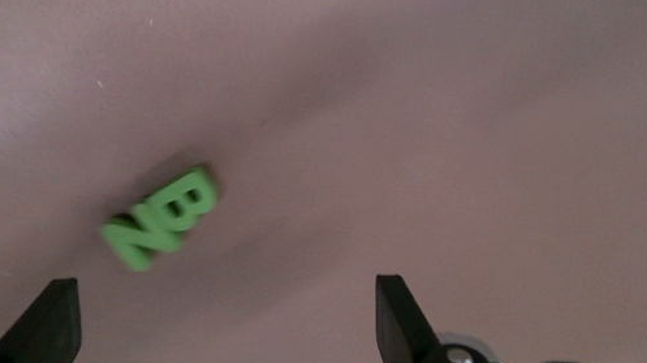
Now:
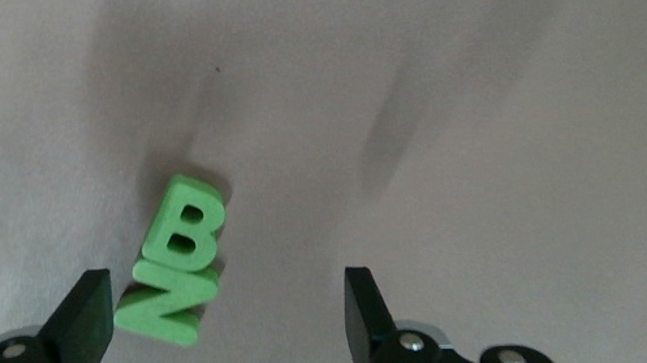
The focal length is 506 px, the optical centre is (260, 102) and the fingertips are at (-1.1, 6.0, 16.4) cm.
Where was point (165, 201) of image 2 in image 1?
[178, 179]
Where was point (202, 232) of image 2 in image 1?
[190, 210]
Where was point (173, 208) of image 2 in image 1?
[181, 186]
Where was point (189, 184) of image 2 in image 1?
[202, 175]
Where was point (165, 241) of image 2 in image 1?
[164, 202]
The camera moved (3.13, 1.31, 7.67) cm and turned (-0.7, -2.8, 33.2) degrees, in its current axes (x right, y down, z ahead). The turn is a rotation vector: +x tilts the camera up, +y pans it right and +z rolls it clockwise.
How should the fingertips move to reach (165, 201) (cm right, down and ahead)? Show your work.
Same point in image 1: (178, 179)
Lens distortion: small
Without the rotation = (178, 179) rotated by (0.7, 2.8, -33.2) degrees = (255, 198)
Shift in x = 255 - 165 = 90 px
Pixels from centre = 255 - 260 = -5 px
Depth = (focal length · move right - pixels from centre · move ahead) / shift = (506 · 3.13 - (-5) · 7.67) / 90 = (1583.78 - (-38.35)) / 90 = 1622.13 / 90 = 18.0 cm
Right of the camera = (x - centre x) · depth / focal length = (165 - 260) · 18.0 / 506 = -3.4 cm
Down from the camera = (y - centre y) · depth / focal length = (201 - 102) · 18.0 / 506 = 3.5 cm
Offset = (right, down, depth) - fingertips = (-3.4, 3.5, 18.0) - (-1.1, 6.0, 16.4) = (-2.3, -2.5, 1.6) cm
Between the fingers? no
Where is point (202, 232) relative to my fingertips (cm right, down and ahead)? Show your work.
Same point in image 1: (190, 210)
Lens distortion: small
Without the rotation = (190, 210) rotated by (0.7, 2.8, -33.2) degrees = (282, 217)
Shift in x = 282 - 202 = 80 px
Pixels from centre = 282 - 260 = 22 px
Depth = (focal length · move right - pixels from centre · move ahead) / shift = (506 · 3.13 - 22 · 7.67) / 80 = (1583.78 - 168.74) / 80 = 1415.04 / 80 = 17.7 cm
Right of the camera = (x - centre x) · depth / focal length = (202 - 260) · 17.7 / 506 = -2.0 cm
Down from the camera = (y - centre y) · depth / focal length = (232 - 102) · 17.7 / 506 = 4.5 cm
Offset = (right, down, depth) - fingertips = (-2.0, 4.5, 17.7) - (-1.1, 6.0, 16.4) = (-0.9, -1.5, 1.3) cm
Between the fingers? maybe
